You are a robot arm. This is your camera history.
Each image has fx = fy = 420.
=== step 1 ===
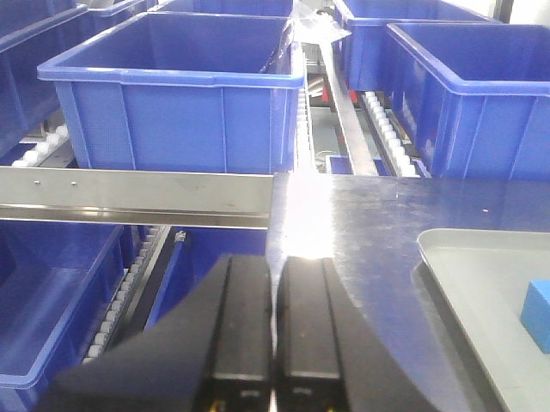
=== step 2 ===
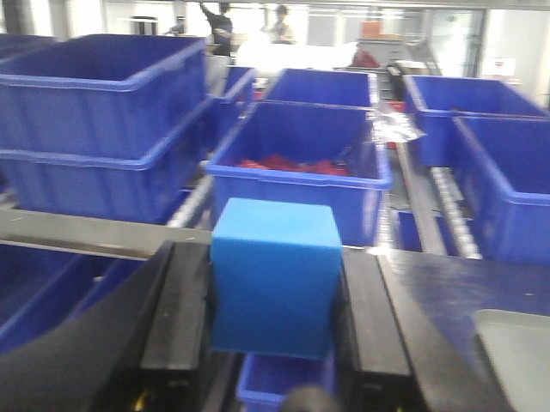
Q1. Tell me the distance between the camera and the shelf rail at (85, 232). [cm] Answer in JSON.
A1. {"answer_cm": 88.1}

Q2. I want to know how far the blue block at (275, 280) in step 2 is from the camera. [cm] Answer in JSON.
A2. {"answer_cm": 10.7}

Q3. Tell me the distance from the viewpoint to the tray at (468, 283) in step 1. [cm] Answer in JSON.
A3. {"answer_cm": 36.7}

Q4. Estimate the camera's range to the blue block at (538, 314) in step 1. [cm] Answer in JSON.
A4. {"answer_cm": 29.5}

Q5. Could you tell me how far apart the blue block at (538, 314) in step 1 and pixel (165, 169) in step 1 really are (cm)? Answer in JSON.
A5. {"answer_cm": 49.1}

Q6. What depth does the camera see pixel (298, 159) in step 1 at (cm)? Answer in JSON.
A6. {"answer_cm": 71.4}

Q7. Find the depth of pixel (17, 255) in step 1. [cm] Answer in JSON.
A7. {"answer_cm": 120.7}

